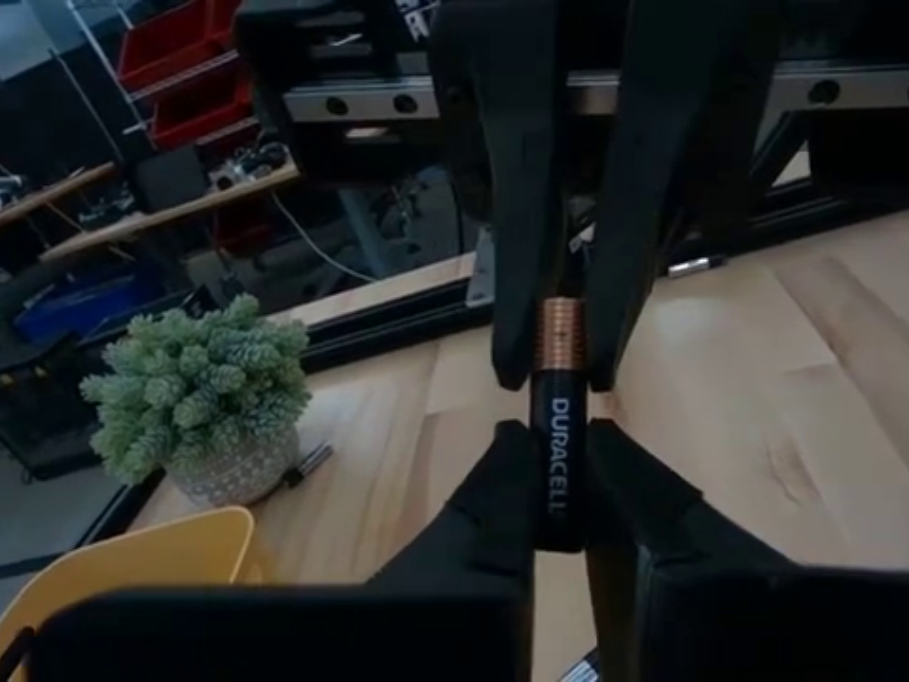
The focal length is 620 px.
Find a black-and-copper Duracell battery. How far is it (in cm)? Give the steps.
Location: (557, 379)
Opposite edges: (558, 298), (558, 550)
Apparent span = 550 - 298 = 252 px
Physical span: about 4.1 cm
Distance = focal length * physical span / apparent span = 620 * 4.1 / 252 = 10.1 cm
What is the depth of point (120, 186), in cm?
331.2
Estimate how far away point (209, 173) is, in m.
2.579
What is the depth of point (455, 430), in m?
0.440
